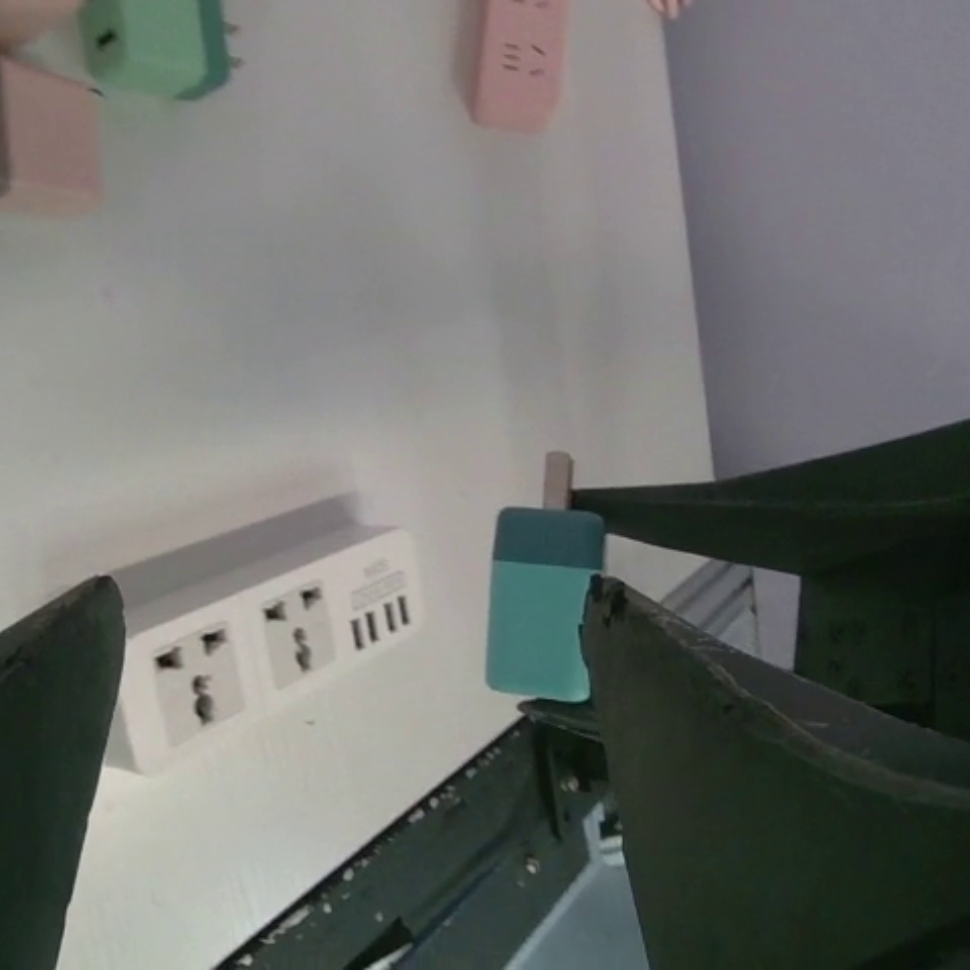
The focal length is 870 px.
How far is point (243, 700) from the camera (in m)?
0.31
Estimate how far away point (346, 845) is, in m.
0.39
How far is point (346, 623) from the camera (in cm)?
35.2
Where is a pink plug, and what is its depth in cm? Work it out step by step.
Pixel: (514, 69)
Edge pixels: (478, 59), (563, 68)
Span in pixels = sqrt((563 - 478)^2 + (68 - 59)^2) = 85 px
True span: about 4.7 cm
Depth = focal length * true span / span in pixels = 870 * 4.7 / 85 = 48.1 cm
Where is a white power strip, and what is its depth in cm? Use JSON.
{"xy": [245, 637], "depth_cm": 31.2}
